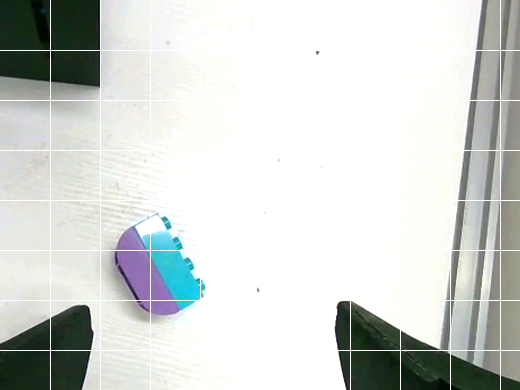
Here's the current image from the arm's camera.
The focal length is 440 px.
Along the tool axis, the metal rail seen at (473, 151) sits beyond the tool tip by 26.4 centimeters.
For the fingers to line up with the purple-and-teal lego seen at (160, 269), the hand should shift 3.8 centimeters left.
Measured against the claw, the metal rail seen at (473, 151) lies right.
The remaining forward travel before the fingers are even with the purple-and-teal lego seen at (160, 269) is 9.8 centimeters.
